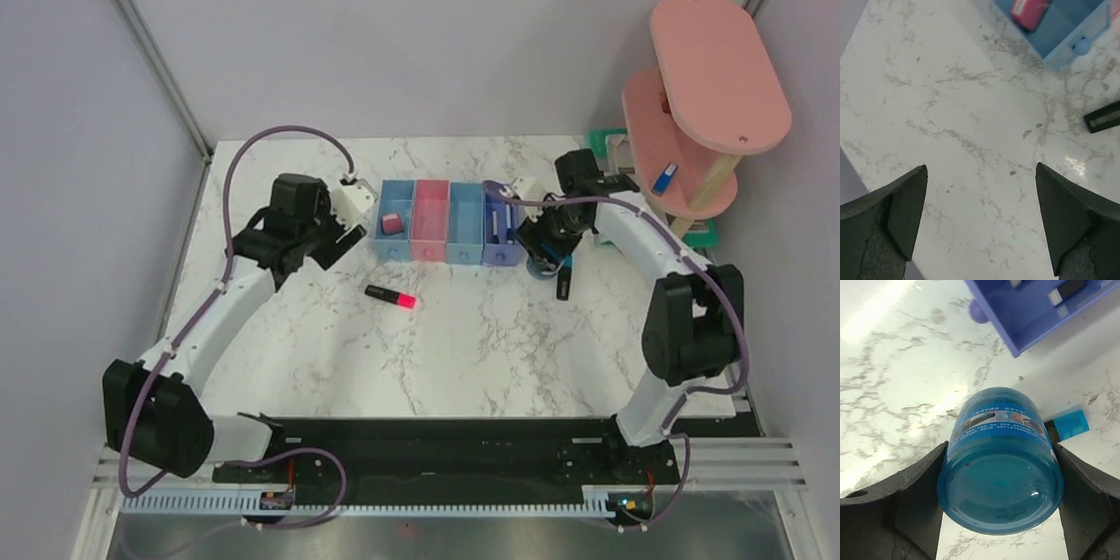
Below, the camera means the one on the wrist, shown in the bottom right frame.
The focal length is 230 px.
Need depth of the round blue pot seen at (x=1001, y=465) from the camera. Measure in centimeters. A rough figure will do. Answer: 10
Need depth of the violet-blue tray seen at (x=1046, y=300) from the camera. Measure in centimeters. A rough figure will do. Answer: 20
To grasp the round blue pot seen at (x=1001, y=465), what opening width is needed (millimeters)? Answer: 61
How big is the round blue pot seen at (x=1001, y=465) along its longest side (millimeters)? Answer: 88
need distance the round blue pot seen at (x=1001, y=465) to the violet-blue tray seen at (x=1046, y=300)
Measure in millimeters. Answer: 165
